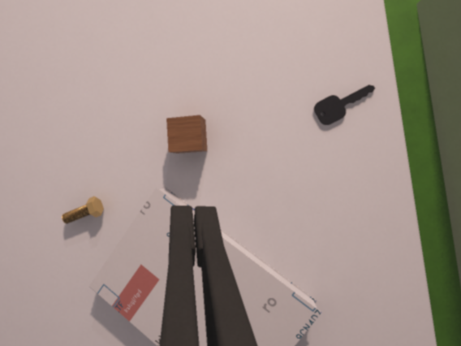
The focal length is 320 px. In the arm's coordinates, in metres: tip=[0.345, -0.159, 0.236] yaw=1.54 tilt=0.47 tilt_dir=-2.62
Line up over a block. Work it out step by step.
Block: pixel (187, 134)
Spot straight below the gripper: (226, 189)
Offset right in the picture: about -0.034 m
Offset up in the picture: about 0.050 m
Picture right, in the arm's axes = (cos(yaw), sin(yaw)) = (cos(1.54), sin(1.54)) = (0.031, 1.000)
Picture up, in the arm's axes = (-sin(yaw), cos(yaw)) = (-1.000, 0.031)
Move = offset right * picture right + offset up * picture up = -0.034 * (0.031, 1.000) + 0.050 * (-1.000, 0.031) = (-0.051, -0.032) m
Target = tip + move = (0.345, -0.159) + (-0.051, -0.032) = (0.294, -0.191) m
Length of the move = sqrt((-0.051)^2 + (-0.032)^2) = 0.060 m
Already lined up (within 0.02 m)? 0.060 >= 0.02, so no
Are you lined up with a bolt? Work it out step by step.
Bolt: pixel (84, 210)
Spot straight below the gripper: (226, 189)
Offset right in the picture: about -0.144 m
Offset up in the picture: about -0.028 m
Picture right, in the arm's axes = (cos(yaw), sin(yaw)) = (cos(1.54), sin(1.54)) = (0.031, 1.000)
Picture up, in the arm's axes = (-sin(yaw), cos(yaw)) = (-1.000, 0.031)
Move = offset right * picture right + offset up * picture up = -0.144 * (0.031, 1.000) + (-0.028) * (-1.000, 0.031) = (0.024, -0.145) m
Target = tip + move = (0.345, -0.159) + (0.024, -0.145) = (0.369, -0.304) m
Length of the move = sqrt(0.024^2 + (-0.145)^2) = 0.147 m
Lined up (within 0.02 m)? 0.147 >= 0.02, so no
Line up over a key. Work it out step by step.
Key: pixel (338, 105)
Spot straight below the gripper: (226, 189)
Offset right in the picture: about 0.098 m
Offset up in the picture: about 0.080 m
Picture right, in the arm's axes = (cos(yaw), sin(yaw)) = (cos(1.54), sin(1.54)) = (0.031, 1.000)
Picture up, in the arm's axes = (-sin(yaw), cos(yaw)) = (-1.000, 0.031)
Move = offset right * picture right + offset up * picture up = 0.098 * (0.031, 1.000) + 0.080 * (-1.000, 0.031) = (-0.077, 0.100) m
Target = tip + move = (0.345, -0.159) + (-0.077, 0.100) = (0.268, -0.059) m
Length of the move = sqrt((-0.077)^2 + 0.100^2) = 0.126 m
Already lined up (within 0.02 m)? 0.126 >= 0.02, so no
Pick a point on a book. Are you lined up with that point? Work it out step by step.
Book: pixel (146, 276)
Spot straight below the gripper: (226, 189)
Offset right in the picture: about -0.071 m
Offset up in the picture: about -0.085 m
Picture right, in the arm's axes = (cos(yaw), sin(yaw)) = (cos(1.54), sin(1.54)) = (0.031, 1.000)
Picture up, in the arm's axes = (-sin(yaw), cos(yaw)) = (-1.000, 0.031)
Move = offset right * picture right + offset up * picture up = -0.071 * (0.031, 1.000) + (-0.085) * (-1.000, 0.031) = (0.083, -0.074) m
Target = tip + move = (0.345, -0.159) + (0.083, -0.074) = (0.428, -0.233) m
Length of the move = sqrt(0.083^2 + (-0.074)^2) = 0.111 m
Lined up (within 0.02 m)? 0.111 >= 0.02, so no
